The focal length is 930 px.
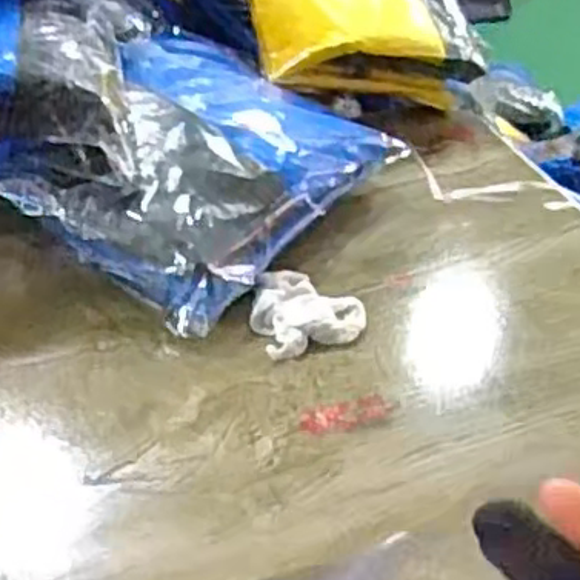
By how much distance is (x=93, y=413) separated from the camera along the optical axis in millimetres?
662

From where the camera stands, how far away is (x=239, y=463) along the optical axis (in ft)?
2.090

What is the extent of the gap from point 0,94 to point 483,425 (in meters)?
0.433

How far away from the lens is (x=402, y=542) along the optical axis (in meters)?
0.588

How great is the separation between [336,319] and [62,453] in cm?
23.4

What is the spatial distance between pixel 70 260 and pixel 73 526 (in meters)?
0.267

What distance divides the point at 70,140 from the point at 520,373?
0.391 meters

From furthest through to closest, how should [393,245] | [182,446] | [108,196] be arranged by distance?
[393,245] → [108,196] → [182,446]

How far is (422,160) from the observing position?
934mm

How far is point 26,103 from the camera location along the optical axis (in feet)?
2.311

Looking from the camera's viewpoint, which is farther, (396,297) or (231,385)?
(396,297)

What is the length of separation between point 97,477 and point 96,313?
0.539 ft

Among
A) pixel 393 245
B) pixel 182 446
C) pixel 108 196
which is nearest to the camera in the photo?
pixel 182 446

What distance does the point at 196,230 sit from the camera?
0.708 metres

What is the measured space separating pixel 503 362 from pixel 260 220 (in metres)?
0.223

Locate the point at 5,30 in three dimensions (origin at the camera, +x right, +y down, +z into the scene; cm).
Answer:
(-21.9, -20.0, 72.4)

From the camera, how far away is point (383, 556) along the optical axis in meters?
0.579

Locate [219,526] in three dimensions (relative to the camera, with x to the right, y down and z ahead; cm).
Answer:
(-4.6, 15.3, 59.5)

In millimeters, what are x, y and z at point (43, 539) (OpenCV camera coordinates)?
(-155, 157, 582)

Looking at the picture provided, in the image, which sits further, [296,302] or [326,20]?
[326,20]

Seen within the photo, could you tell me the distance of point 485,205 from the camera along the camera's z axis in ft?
2.922

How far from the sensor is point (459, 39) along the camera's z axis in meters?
1.019

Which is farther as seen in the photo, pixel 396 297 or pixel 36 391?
pixel 396 297
